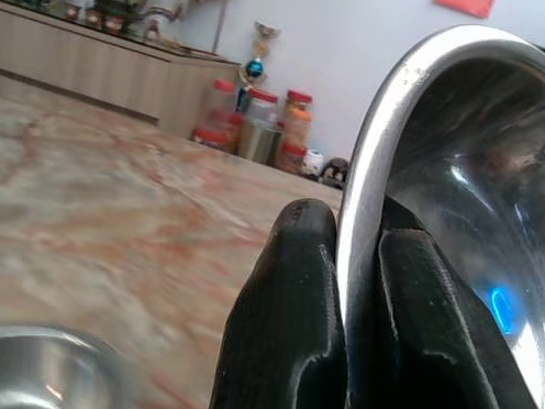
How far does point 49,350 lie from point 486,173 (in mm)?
258

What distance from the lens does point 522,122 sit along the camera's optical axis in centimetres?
13.6

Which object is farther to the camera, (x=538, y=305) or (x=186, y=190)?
(x=186, y=190)

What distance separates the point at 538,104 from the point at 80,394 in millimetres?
273

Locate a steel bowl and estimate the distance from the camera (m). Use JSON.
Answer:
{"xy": [19, 386], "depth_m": 0.265}

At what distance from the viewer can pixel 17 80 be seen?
1206mm

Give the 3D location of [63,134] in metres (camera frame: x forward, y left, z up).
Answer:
(0.815, 0.369, 0.124)

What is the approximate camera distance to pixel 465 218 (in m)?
0.152

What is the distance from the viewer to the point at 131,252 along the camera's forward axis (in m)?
0.489

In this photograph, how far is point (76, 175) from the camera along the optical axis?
0.644 meters

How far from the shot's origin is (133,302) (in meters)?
0.409

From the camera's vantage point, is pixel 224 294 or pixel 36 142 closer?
pixel 224 294

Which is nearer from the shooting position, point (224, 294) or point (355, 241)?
point (355, 241)

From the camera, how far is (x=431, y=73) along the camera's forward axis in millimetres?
88

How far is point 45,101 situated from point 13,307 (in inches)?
28.14

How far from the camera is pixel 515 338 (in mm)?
155

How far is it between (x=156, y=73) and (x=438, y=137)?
107.8 centimetres

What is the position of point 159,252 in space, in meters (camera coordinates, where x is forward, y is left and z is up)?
(0.506, 0.123, -0.053)
